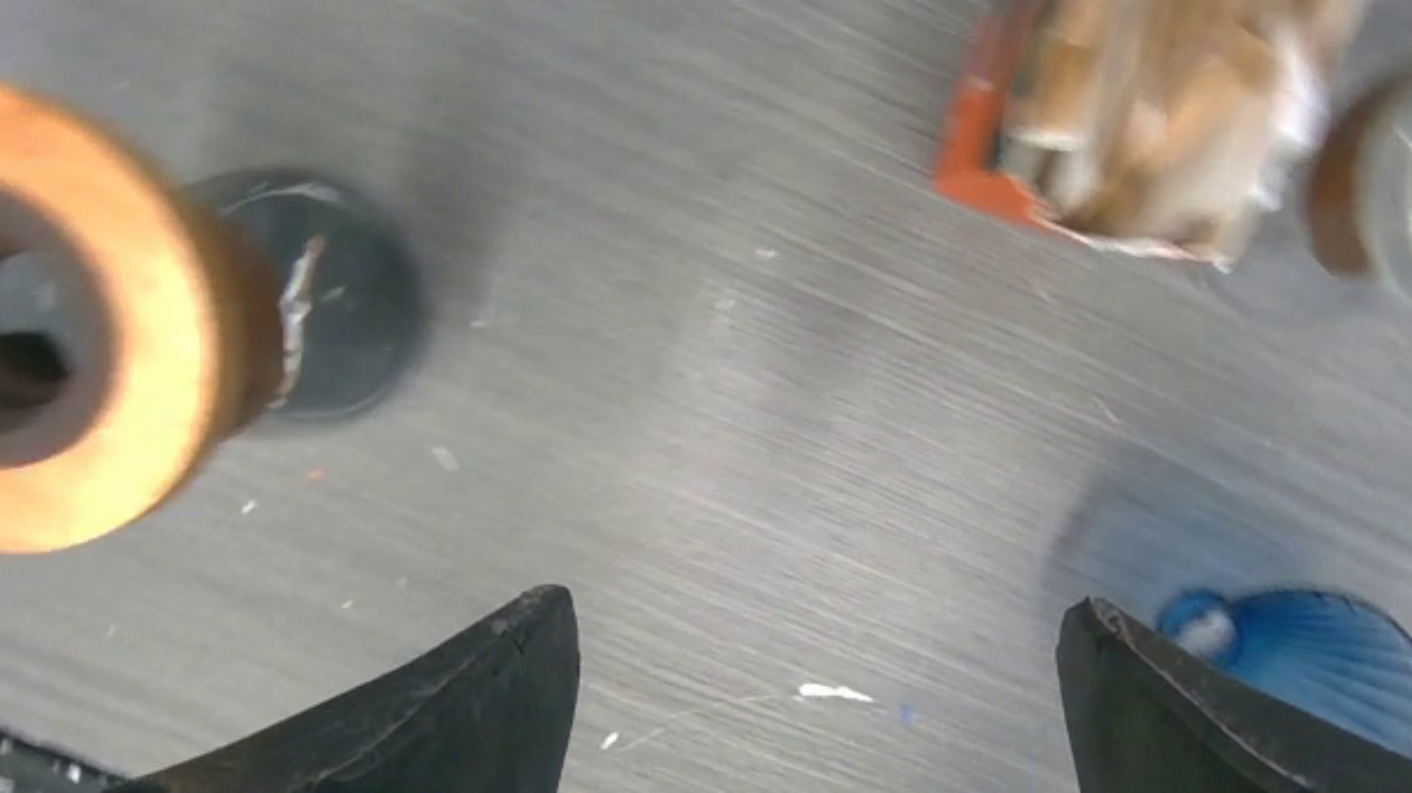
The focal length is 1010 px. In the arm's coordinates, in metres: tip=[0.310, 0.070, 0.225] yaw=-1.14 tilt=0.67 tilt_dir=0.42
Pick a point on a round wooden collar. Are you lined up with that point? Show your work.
Round wooden collar: at (26, 455)
Where the gripper would land if it went straight down: (821, 420)
Error right in the picture ~ -0.170 m
Error up in the picture ~ 0.013 m, after correcting for the viewing angle (in raw pixels, the point is below the landing spot)
Picture right, in the arm's axes = (cos(yaw), sin(yaw)) = (cos(-1.14), sin(-1.14)) = (0.418, -0.909)
Picture up, in the arm's axes = (-sin(yaw), cos(yaw)) = (0.909, 0.418)
Move = error right * picture right + error up * picture up = -0.170 * (0.418, -0.909) + 0.013 * (0.909, 0.418) = (-0.059, 0.160) m
Goal = tip + move = (0.310, 0.070) + (-0.059, 0.160) = (0.251, 0.230) m
Length of the move = sqrt((-0.059)**2 + 0.160**2) = 0.171 m
Lined up (within 0.02 m)? 0.171 >= 0.02, so no
